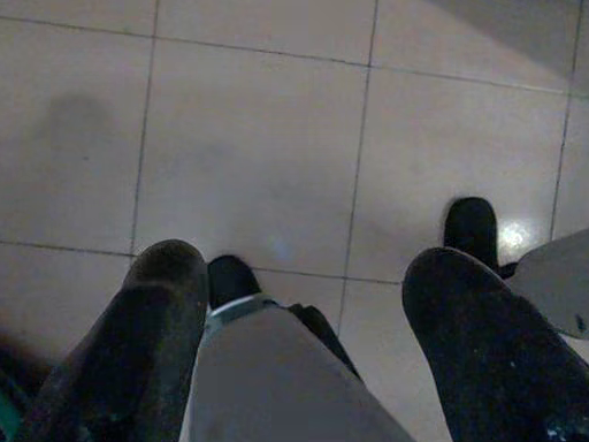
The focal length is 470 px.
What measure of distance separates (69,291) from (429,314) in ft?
1.96

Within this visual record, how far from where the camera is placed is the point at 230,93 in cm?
60.6

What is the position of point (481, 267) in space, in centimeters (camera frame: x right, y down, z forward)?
(3.5, 0.9, 8.9)

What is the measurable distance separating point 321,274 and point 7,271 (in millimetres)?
410

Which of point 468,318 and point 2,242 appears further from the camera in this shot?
point 2,242

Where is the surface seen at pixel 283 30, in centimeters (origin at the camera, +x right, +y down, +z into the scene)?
(-1.5, -24.6, 60.8)

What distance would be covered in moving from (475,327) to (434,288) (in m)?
0.02

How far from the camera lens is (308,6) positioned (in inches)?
24.02

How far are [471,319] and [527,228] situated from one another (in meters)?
0.64

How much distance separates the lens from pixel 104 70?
23.15 inches

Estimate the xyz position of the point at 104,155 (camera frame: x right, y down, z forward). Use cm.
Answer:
(-24.5, -8.4, 59.2)

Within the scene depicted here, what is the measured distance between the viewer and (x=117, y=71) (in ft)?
1.94

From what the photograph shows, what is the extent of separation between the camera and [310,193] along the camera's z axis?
62.3 centimetres

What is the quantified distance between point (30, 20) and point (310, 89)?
364 millimetres

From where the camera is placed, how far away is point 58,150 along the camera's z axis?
584 millimetres

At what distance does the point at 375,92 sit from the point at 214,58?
0.706 ft

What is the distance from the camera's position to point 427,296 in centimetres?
9.4

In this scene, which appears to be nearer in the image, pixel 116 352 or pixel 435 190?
pixel 116 352

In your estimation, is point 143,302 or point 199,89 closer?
point 143,302

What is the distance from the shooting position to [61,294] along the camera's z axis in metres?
0.59

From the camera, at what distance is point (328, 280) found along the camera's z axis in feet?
2.07
